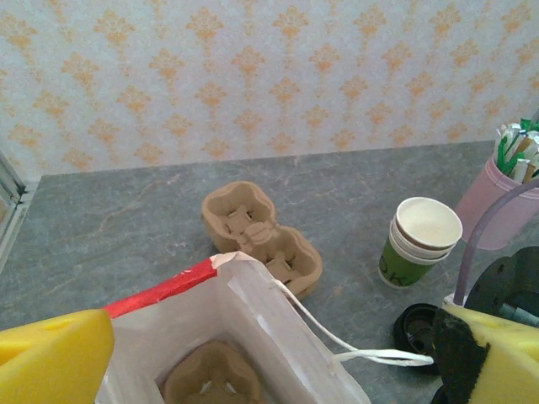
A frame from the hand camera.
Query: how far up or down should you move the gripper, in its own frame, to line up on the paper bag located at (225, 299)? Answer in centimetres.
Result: Down 16.6 cm
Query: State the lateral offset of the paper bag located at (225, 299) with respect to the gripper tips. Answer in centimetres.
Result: Left 4.6 cm
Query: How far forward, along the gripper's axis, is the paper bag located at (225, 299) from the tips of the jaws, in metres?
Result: 0.194 m
